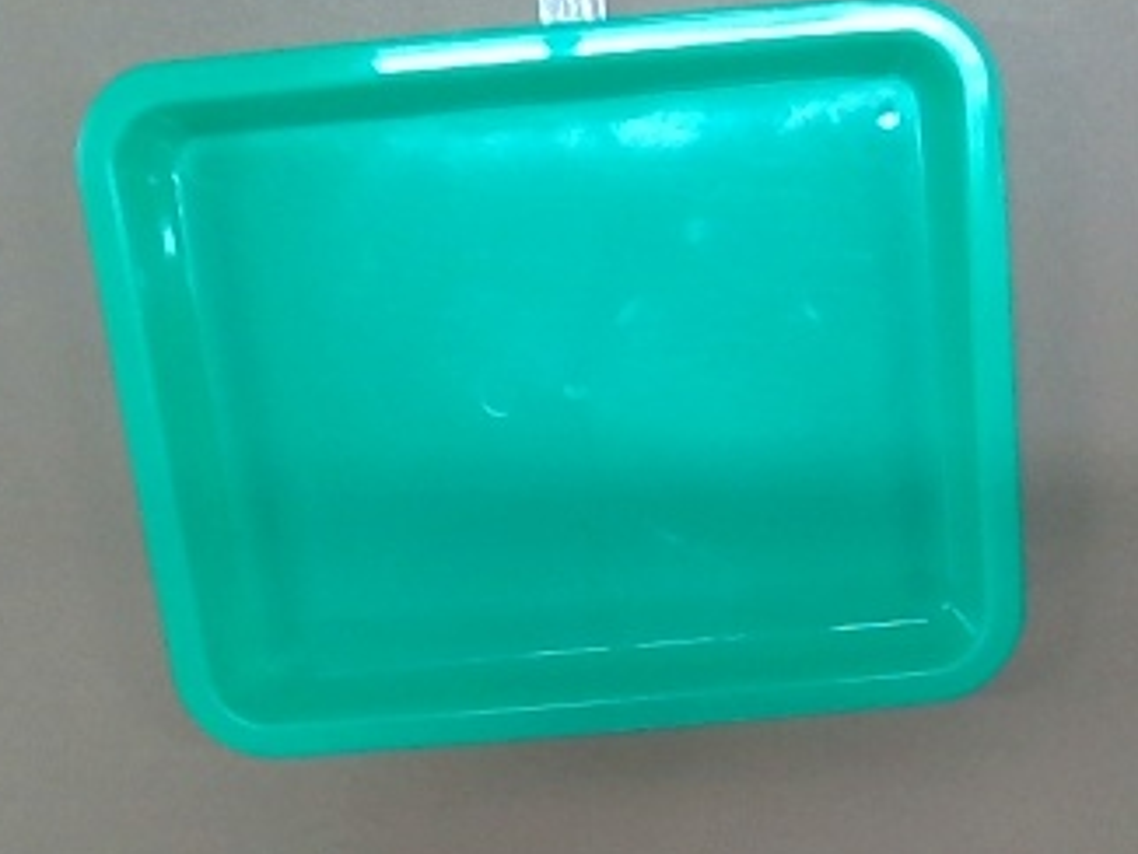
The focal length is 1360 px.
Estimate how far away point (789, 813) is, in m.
0.573
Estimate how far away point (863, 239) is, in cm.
51.9
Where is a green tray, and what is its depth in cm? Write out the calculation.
Pixel: (565, 362)
Edges: (128, 417), (1011, 341)
Apparent size = √((1011 - 128)² + (417 - 341)²) = 886 px
Real size ≈ 32.7 cm
Distance = focal length × real size / apparent size = 1360 × 32.7 / 886 = 50.2 cm
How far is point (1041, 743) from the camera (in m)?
0.569
